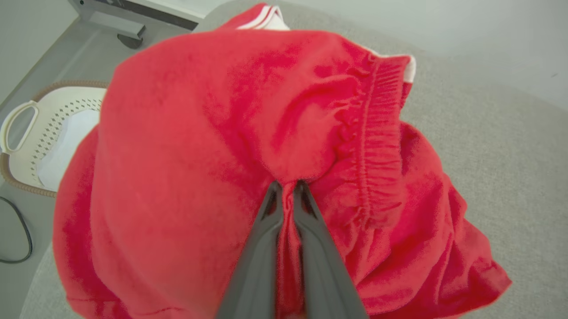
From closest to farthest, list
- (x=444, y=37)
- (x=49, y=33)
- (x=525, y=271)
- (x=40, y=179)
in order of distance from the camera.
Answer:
(x=525, y=271), (x=40, y=179), (x=444, y=37), (x=49, y=33)

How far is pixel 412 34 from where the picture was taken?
18.25 inches

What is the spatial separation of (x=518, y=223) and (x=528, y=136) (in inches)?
3.90

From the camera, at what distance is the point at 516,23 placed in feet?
1.232

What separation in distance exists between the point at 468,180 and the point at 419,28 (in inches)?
17.50

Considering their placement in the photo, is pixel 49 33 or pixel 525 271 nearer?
pixel 525 271

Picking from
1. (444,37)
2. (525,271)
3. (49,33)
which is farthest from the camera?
(49,33)

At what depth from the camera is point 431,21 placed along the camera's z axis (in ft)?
1.423

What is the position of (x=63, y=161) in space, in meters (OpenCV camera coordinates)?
(-0.469, -0.015, 0.442)

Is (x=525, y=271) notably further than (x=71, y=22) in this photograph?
No

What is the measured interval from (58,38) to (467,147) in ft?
2.968

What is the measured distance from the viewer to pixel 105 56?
59.2cm

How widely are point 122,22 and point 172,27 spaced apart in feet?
0.475

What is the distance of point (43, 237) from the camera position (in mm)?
464

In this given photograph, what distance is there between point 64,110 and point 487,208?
726mm

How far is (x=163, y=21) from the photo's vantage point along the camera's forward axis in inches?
25.18

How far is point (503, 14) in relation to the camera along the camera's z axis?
0.372m

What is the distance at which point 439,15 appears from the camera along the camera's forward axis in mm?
418

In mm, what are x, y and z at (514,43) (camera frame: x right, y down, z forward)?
(450, -246, 397)

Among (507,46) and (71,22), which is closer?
(507,46)

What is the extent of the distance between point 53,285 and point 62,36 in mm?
735

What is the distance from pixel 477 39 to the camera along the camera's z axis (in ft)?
1.396

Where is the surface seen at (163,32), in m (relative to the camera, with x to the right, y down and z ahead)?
(-0.354, -0.399, 0.621)
